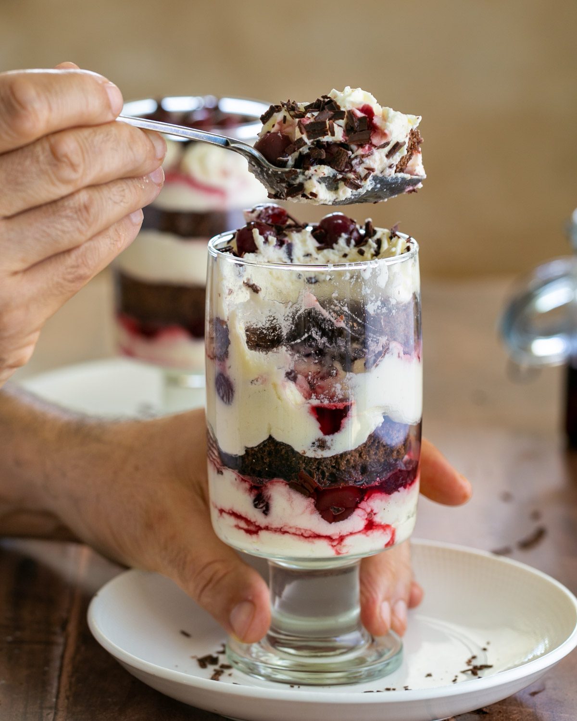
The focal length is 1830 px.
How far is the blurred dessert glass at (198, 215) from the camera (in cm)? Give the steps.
Opposite edges: (196, 96), (182, 370)
Real span ≈ 14.1 cm
Span in pixels = sqrt((196 - 182)^2 + (370 - 96)^2) = 274 px
Depth = focal length * real span / span in pixels = 1830 * 14.1 / 274 = 94.2 cm
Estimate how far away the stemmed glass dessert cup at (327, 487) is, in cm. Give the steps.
Opposite edges: (313, 263), (313, 683)
Real span ≈ 14.6 cm
Span in pixels = 683 - 263 = 420 px
Depth = focal length * real span / span in pixels = 1830 * 14.6 / 420 = 63.6 cm
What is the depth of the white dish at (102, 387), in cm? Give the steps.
Opposite edges: (24, 387), (205, 387)
Real span ≈ 10.5 cm
Span in pixels = 205 - 24 = 181 px
Depth = focal length * real span / span in pixels = 1830 * 10.5 / 181 = 106.2 cm
